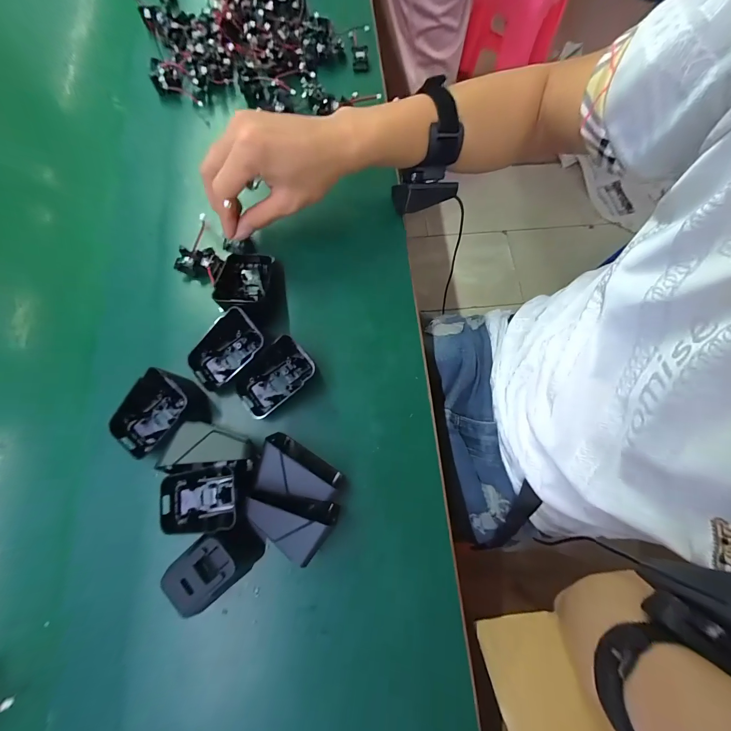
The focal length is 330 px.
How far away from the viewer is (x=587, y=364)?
0.298 meters

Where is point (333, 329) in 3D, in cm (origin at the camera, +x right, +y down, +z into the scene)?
(-3.1, -3.6, 31.7)

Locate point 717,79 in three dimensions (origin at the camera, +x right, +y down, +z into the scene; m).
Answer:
(0.189, -0.154, 0.175)

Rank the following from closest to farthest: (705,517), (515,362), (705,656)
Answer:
1. (705,656)
2. (705,517)
3. (515,362)

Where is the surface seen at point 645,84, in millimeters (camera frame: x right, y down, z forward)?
(187, -187, 217)

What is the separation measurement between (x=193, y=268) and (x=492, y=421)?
0.350m

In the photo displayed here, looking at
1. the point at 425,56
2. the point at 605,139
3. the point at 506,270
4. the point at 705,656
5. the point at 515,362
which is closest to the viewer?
the point at 705,656

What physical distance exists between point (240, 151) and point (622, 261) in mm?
304

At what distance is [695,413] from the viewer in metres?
0.210

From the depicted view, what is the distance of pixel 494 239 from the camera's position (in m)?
1.198

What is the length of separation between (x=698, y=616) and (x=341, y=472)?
217 mm

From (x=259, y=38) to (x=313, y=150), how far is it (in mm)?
253

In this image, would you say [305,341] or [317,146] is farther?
[305,341]

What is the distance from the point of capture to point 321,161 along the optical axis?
26.4 centimetres

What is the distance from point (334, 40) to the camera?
0.399 metres

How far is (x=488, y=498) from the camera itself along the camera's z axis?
39.2 cm

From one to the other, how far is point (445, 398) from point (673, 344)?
21.1 cm

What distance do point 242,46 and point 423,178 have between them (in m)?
0.282

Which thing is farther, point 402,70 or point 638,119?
point 402,70

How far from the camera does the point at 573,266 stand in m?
1.166

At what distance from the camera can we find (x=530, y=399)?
0.335 metres

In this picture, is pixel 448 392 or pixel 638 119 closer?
pixel 638 119

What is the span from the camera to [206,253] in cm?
30.6
